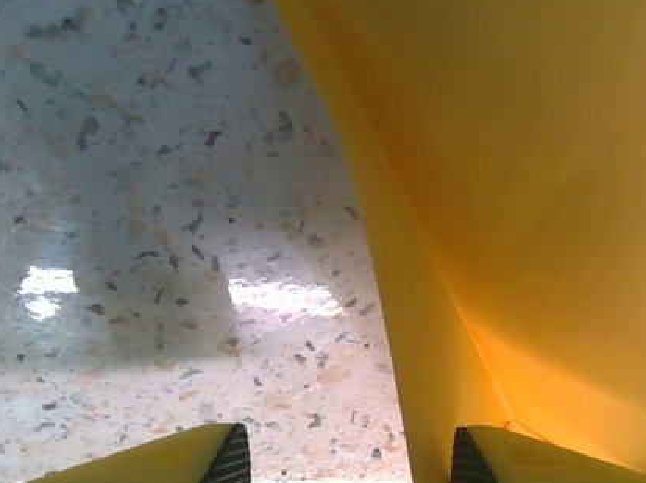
Which is at less depth: the point at <183, 413> or the point at <635, 22>?
[A] the point at <635, 22> [B] the point at <183, 413>
Answer:
[A] the point at <635, 22>
How far is it from the point at <130, 209> over to the point at <91, 432>?
[A] 16.2 centimeters [B] 2.4 centimeters [C] 4.5 centimeters [D] 8.5 centimeters
Answer:
[C] 4.5 centimeters
What's the spatial distance between the point at <520, 444> and the point at <183, 413>?
[A] 6.1 centimeters [B] 10.6 centimeters
Answer:
[A] 6.1 centimeters
Which of these is closer to the viewer: the point at <642, 30> or the point at <91, 432>?
[A] the point at <642, 30> [B] the point at <91, 432>
Answer:
[A] the point at <642, 30>
